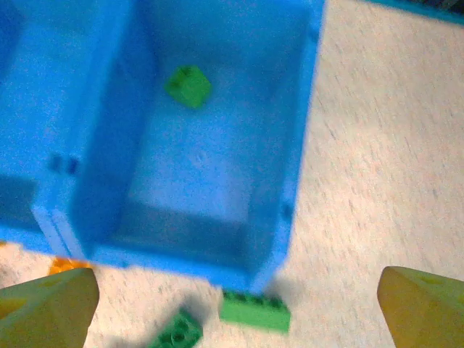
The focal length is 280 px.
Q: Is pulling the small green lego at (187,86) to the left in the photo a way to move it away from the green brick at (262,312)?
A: Yes.
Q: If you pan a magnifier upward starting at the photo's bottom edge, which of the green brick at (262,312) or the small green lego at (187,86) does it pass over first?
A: The green brick.
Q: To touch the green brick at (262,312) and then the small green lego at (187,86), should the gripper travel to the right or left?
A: Left.
